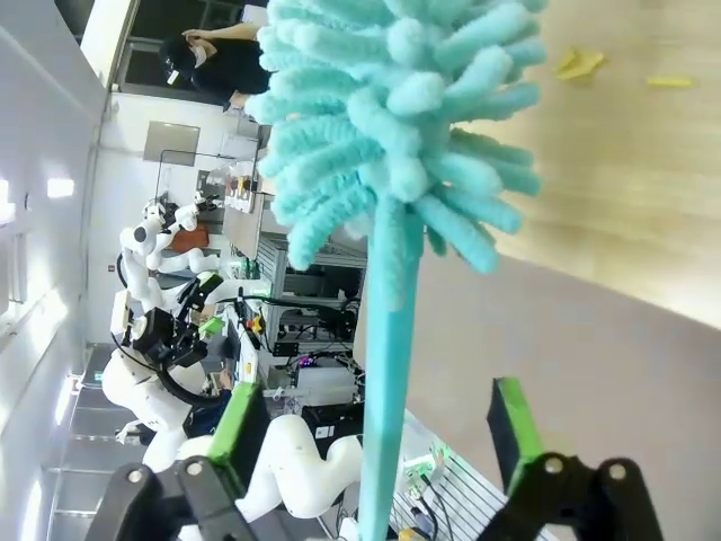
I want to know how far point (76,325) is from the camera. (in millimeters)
4917 millimeters
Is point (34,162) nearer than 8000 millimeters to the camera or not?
yes
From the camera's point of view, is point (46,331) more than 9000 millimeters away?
no
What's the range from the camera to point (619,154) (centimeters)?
14.8 centimeters
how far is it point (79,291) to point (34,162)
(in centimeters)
224.3 centimeters
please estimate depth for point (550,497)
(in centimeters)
7.8 centimeters
